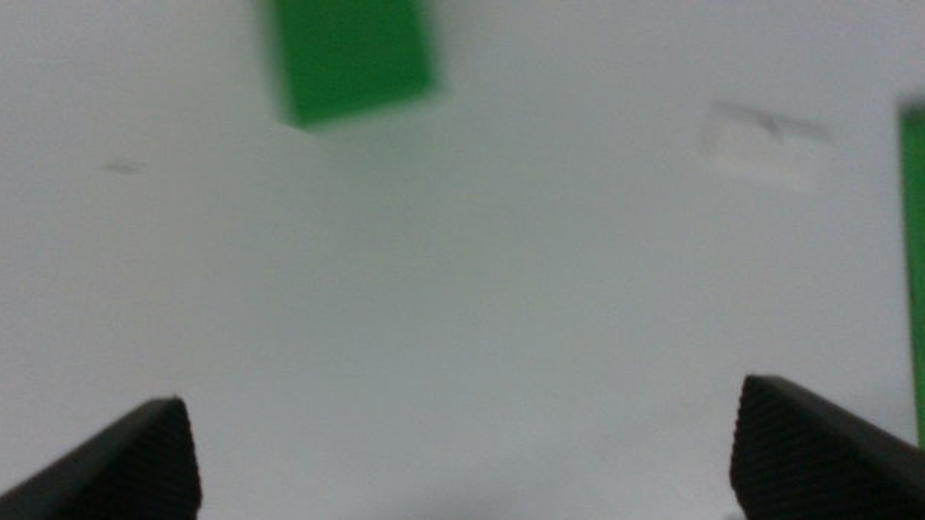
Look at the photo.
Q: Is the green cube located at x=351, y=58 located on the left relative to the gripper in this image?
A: Yes.
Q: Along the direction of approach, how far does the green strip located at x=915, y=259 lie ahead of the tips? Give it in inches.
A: 6.9
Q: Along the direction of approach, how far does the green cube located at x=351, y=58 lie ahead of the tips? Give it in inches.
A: 4.9
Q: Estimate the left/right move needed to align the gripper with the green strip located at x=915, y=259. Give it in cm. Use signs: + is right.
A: 19.4
